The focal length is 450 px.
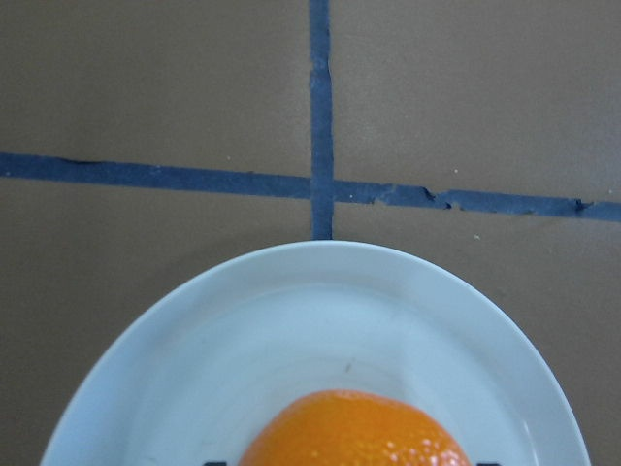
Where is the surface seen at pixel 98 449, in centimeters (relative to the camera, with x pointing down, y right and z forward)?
(7.9, -7.8, 16.3)

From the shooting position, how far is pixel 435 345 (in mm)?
195

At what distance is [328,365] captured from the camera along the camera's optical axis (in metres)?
0.19

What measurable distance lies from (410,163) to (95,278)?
5.89 inches

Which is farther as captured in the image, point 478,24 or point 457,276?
point 478,24

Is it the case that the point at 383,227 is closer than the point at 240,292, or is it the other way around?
the point at 240,292

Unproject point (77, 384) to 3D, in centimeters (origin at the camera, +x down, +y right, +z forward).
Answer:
(5.9, -9.1, 17.3)

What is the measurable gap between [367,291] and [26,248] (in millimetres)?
140

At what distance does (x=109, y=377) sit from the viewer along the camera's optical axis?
165 mm

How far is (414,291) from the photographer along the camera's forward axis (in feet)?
0.63

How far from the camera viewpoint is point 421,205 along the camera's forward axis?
217 millimetres

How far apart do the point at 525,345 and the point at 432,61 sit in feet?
0.48

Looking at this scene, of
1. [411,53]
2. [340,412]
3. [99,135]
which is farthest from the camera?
[411,53]

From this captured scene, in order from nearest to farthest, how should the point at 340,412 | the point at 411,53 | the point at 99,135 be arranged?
the point at 340,412
the point at 99,135
the point at 411,53

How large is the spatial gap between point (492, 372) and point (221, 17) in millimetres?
208

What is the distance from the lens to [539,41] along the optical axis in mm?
252

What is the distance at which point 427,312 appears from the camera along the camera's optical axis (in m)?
0.19

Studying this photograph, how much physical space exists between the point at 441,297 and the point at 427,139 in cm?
8.0

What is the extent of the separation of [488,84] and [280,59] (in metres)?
0.11

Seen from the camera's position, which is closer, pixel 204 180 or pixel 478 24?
pixel 204 180

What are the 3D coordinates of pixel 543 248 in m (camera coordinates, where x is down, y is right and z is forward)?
(0.008, 0.115, 0.222)

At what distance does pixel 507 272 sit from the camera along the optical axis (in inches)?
8.40

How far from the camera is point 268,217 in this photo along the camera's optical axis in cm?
20.2
